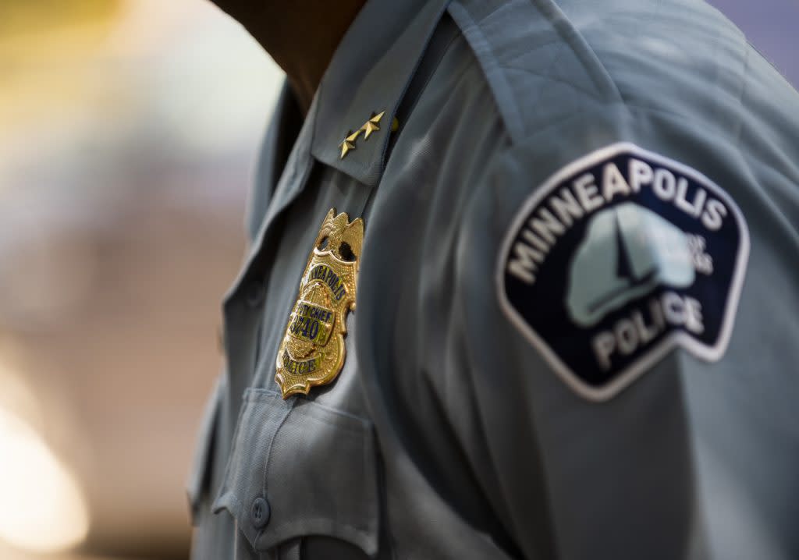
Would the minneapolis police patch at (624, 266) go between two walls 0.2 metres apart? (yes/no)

Yes

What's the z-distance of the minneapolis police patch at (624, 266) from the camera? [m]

About 0.450 metres

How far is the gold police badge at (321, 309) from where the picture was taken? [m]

About 0.557 metres

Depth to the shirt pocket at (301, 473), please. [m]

About 0.539 metres

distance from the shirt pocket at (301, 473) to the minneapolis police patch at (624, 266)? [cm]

About 16.9 centimetres

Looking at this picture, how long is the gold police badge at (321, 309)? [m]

About 0.079 metres

